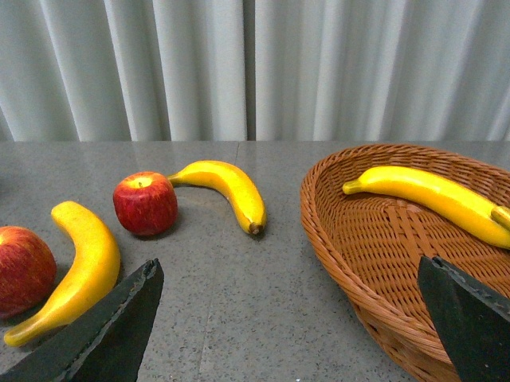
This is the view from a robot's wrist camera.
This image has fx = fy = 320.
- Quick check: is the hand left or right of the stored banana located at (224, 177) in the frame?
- right
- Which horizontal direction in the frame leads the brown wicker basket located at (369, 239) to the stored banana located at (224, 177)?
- left
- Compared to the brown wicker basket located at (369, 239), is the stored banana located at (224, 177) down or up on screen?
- up
